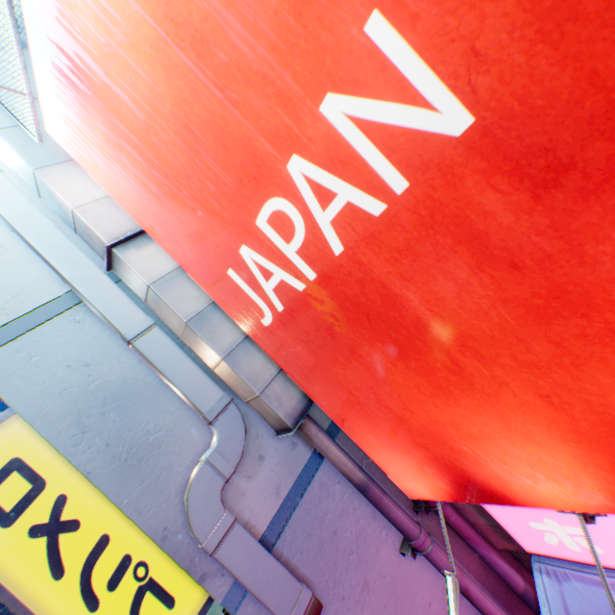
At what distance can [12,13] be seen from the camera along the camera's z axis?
213cm

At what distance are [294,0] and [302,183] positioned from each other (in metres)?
0.71

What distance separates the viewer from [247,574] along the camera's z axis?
262 centimetres

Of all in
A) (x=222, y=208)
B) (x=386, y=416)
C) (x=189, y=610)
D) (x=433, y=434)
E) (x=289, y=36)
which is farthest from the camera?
(x=189, y=610)

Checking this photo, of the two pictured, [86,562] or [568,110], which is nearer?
[568,110]

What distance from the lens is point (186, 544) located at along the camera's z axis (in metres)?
2.65

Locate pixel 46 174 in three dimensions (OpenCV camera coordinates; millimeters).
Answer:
(-2486, -1268, 2930)

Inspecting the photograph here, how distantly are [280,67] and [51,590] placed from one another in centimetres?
394

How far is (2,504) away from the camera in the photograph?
2475 mm

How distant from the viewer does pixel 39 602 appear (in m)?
2.36

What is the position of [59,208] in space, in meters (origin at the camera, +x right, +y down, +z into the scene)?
(-2.48, -0.99, 3.07)

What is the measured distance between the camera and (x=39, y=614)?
2336 mm

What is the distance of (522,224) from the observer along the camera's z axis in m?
1.24

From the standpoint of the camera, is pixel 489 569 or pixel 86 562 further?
pixel 489 569

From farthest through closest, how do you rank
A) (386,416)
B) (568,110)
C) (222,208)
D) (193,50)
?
1. (386,416)
2. (222,208)
3. (193,50)
4. (568,110)

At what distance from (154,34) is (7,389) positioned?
9.25 feet

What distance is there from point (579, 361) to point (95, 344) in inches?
143

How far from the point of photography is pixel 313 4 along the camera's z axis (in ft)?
3.94

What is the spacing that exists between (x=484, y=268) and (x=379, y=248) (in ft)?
1.69

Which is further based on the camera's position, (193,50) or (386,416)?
(386,416)

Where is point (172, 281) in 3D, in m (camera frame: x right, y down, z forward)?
(-1.36, -0.27, 3.09)

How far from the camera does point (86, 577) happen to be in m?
2.53

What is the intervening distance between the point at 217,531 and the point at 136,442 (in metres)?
1.05
